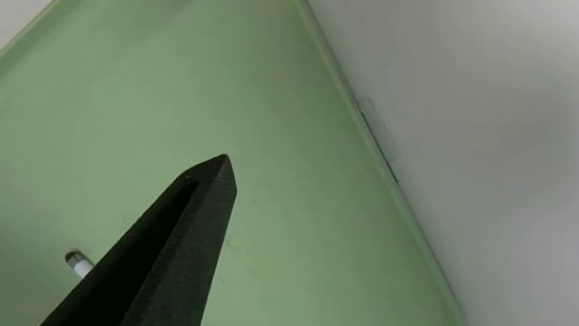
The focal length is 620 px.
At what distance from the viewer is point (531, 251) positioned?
250 mm

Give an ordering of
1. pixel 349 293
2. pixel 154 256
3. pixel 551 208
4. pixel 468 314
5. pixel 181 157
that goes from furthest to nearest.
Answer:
1. pixel 181 157
2. pixel 349 293
3. pixel 468 314
4. pixel 551 208
5. pixel 154 256

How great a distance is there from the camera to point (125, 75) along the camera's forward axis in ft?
1.170

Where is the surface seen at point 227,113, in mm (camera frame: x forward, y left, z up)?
(324, 29, 25)

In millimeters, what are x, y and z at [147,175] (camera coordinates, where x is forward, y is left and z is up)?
(360, 75, -8)

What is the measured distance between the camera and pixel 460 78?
25.8 cm

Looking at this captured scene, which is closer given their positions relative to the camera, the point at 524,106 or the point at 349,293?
the point at 524,106

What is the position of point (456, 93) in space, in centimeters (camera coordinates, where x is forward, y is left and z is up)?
(25.9, -7.2, 3.0)

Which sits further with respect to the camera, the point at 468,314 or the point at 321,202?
the point at 321,202

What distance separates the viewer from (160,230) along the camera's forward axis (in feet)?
0.337

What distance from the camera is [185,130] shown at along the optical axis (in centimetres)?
34.1

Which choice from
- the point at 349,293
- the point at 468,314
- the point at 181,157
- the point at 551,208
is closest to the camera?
the point at 551,208

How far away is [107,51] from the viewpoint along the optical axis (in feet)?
1.184

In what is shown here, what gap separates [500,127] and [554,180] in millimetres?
32

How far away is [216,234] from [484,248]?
17.7 cm

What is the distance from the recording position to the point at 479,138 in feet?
0.840

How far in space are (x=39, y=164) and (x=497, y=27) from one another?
28.8 centimetres

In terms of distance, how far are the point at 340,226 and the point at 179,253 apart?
0.205m

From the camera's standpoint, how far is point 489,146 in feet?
0.835

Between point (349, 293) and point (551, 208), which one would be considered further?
point (349, 293)

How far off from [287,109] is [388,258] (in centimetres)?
8.6

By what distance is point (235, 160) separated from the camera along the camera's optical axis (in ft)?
1.072

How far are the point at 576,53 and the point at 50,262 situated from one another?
1.107 feet
